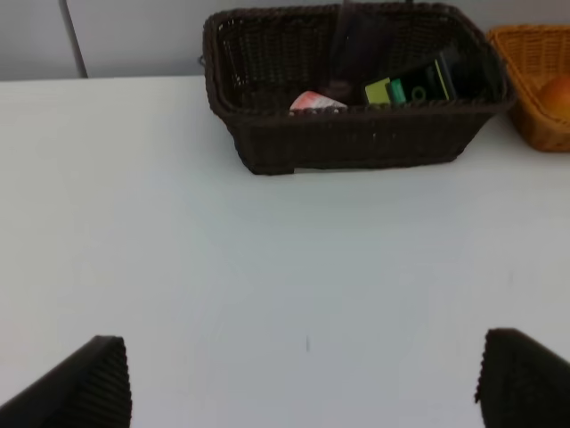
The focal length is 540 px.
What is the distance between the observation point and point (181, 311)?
461 mm

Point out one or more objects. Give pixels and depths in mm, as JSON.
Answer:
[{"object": "dark basket", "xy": [356, 144], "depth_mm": 537}]

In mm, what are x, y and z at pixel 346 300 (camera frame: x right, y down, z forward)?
(50, 73, 475)

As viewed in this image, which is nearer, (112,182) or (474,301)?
(474,301)

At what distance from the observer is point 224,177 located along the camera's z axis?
56.5 centimetres

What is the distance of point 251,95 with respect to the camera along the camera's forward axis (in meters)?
0.637

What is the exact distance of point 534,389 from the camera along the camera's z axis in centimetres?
9.9

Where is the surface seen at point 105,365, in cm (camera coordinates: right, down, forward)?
(-3.6, 2.9, 10.7)

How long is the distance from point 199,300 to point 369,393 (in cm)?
16.1

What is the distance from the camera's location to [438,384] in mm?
428

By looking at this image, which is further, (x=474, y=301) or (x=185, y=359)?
(x=474, y=301)

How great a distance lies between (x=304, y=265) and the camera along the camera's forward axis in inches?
19.59

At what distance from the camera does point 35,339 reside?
438 millimetres

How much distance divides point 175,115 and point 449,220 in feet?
1.067

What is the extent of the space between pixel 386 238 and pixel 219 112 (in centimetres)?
19.7

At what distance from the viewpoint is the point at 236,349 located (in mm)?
440

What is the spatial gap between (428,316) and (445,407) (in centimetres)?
8.0

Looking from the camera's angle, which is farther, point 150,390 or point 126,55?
point 126,55
